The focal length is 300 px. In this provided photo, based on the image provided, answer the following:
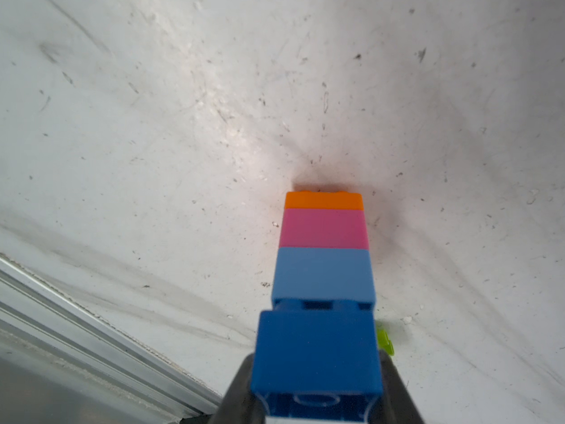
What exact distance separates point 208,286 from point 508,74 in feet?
0.551

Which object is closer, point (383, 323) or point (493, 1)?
point (493, 1)

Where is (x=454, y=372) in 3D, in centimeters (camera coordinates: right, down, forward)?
(14.2, 12.2, 23.8)

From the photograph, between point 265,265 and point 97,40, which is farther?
point 265,265

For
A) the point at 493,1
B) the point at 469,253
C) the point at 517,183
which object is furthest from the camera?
the point at 469,253

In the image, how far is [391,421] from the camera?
67 millimetres

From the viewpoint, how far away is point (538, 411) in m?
0.290

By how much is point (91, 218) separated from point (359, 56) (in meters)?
0.134

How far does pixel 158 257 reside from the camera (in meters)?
0.165

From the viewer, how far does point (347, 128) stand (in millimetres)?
108

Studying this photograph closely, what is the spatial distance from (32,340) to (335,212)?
24.3cm

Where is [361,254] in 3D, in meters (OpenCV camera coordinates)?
(0.026, 0.013, 0.094)

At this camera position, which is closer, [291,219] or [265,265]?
[291,219]

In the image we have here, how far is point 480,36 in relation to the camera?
8.4cm

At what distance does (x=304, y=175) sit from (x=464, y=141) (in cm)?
6.3

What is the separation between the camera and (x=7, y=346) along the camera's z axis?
0.779ft

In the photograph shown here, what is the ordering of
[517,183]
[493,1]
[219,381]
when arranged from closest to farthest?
1. [493,1]
2. [517,183]
3. [219,381]

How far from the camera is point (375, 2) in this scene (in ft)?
0.269

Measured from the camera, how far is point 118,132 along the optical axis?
11.8 cm

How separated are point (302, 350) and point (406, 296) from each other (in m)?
0.122

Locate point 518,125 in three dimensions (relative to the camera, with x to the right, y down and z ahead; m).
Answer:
(0.086, -0.030, 0.100)

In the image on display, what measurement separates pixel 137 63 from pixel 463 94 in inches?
4.25

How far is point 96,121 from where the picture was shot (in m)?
0.116
